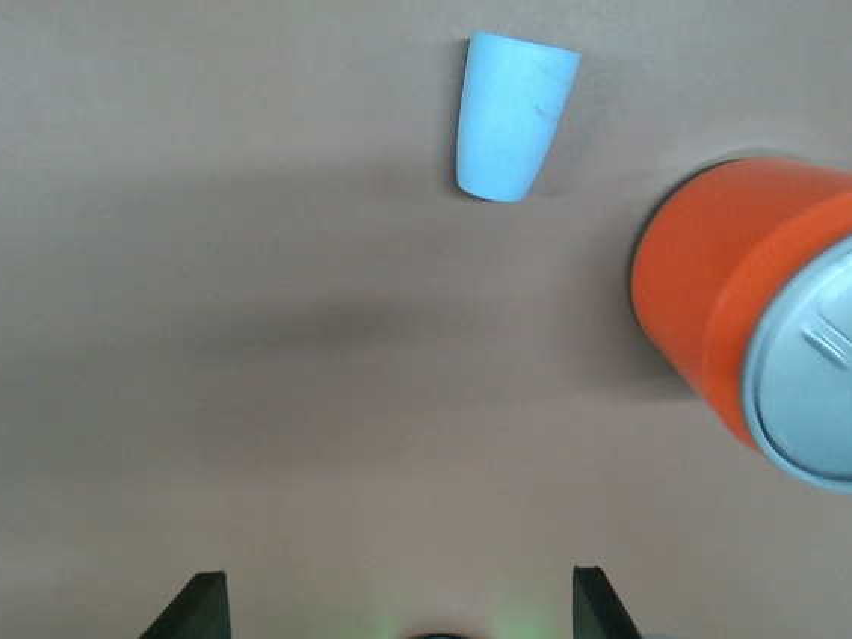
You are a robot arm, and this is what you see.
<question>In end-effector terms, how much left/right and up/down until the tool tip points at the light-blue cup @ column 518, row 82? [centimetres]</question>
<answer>right: 6.6 / up: 22.1</answer>
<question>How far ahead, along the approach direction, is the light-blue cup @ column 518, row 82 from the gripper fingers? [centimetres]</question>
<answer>25.1</answer>
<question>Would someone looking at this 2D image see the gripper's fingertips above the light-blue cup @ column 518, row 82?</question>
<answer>no</answer>
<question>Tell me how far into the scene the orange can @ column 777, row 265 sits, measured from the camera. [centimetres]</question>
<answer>30.9</answer>
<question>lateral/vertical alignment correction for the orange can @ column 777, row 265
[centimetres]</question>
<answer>right: 19.2 / up: 9.5</answer>
